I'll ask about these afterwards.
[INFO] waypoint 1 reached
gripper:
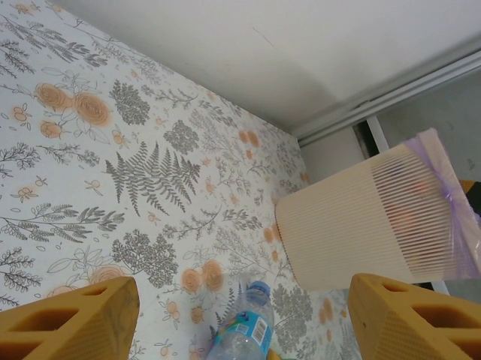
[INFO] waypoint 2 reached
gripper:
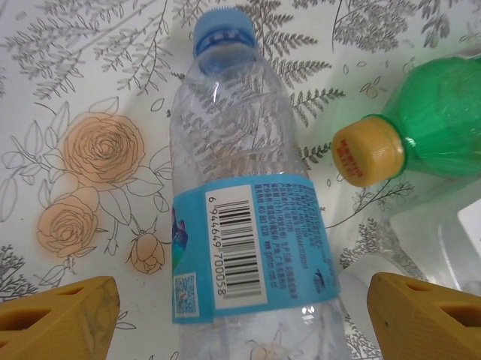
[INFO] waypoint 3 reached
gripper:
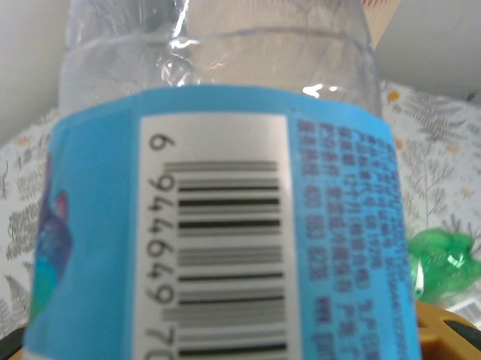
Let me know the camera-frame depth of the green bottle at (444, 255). 26.9 cm
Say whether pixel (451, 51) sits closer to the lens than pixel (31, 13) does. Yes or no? no
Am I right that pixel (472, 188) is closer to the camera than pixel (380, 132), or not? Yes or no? no
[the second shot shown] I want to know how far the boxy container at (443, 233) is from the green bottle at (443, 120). 5.1 cm
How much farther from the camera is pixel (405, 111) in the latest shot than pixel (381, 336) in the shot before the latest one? 39.3 cm
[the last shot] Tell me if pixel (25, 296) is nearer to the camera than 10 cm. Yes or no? no
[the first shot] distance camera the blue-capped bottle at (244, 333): 30.4 cm
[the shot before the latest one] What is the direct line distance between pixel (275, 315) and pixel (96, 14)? 17.5 cm
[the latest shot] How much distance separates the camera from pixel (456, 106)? 49.2 cm
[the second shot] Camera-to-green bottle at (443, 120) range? 12.8 cm
